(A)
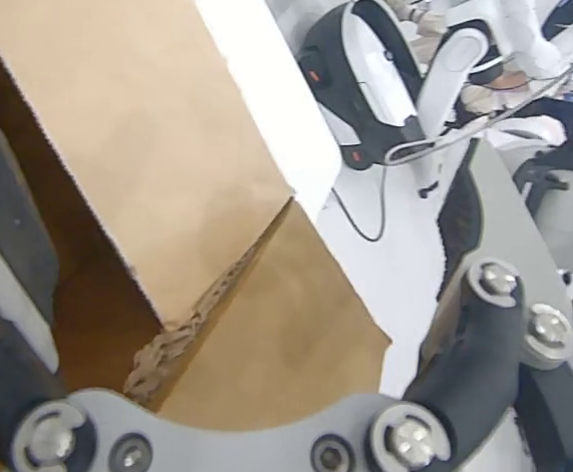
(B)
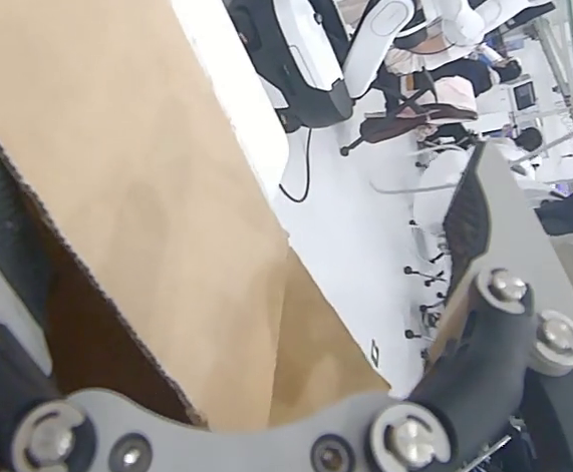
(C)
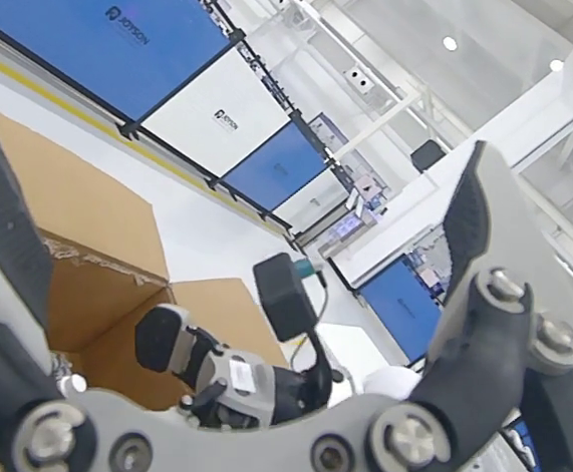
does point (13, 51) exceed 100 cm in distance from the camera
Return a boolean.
true

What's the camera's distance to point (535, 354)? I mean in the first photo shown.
8.8 cm

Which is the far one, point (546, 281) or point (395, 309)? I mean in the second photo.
point (395, 309)

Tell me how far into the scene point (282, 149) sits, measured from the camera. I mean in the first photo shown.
61.9 cm

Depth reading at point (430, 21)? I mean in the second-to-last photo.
177.4 cm

